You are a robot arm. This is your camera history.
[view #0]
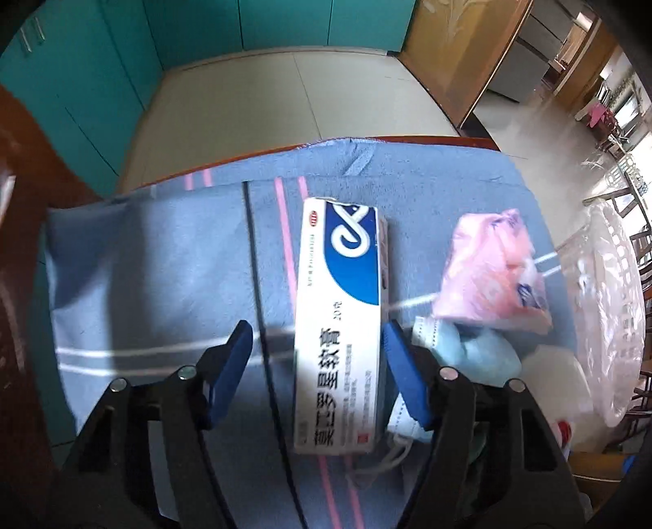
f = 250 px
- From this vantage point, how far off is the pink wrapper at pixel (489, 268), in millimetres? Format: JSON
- {"value_mm": 87}
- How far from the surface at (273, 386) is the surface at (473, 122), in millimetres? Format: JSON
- {"value_mm": 1284}
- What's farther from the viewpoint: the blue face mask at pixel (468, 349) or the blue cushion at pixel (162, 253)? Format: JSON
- {"value": "blue cushion"}
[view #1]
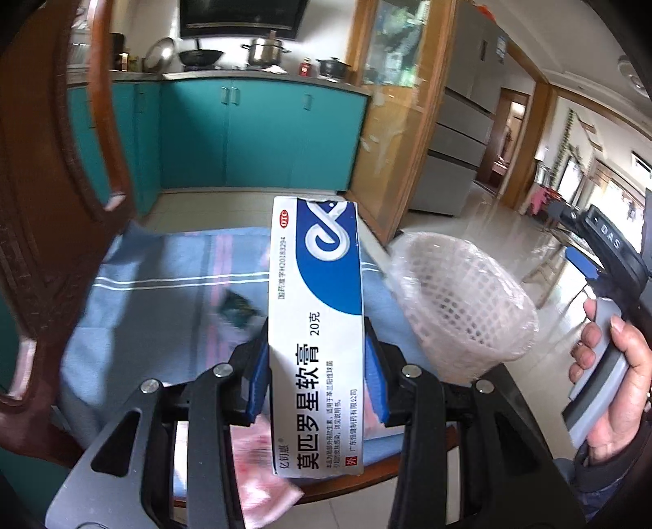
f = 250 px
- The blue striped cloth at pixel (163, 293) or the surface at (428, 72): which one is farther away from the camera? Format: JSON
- {"value": "surface at (428, 72)"}
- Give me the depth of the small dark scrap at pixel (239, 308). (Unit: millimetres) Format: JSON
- {"value_mm": 292}
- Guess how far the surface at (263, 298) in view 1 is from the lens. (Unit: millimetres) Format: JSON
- {"value_mm": 313}
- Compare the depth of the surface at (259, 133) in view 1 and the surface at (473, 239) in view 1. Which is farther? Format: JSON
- {"value": "surface at (473, 239) in view 1"}
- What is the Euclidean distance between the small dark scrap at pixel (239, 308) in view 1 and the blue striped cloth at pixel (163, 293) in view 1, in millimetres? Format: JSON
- {"value_mm": 110}
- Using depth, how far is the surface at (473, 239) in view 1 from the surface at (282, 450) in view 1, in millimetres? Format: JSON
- {"value_mm": 2039}
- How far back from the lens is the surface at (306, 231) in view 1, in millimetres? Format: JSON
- {"value_mm": 112}
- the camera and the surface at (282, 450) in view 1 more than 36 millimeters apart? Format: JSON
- {"value": true}
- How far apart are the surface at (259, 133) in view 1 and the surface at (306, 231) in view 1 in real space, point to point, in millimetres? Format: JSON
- {"value_mm": 1471}
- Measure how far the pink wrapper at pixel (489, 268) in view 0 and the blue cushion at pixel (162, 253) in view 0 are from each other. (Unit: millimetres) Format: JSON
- {"value_mm": 177}
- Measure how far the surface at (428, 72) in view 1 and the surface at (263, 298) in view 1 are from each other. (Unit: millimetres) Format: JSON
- {"value_mm": 1190}
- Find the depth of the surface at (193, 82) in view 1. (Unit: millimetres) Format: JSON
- {"value_mm": 1008}
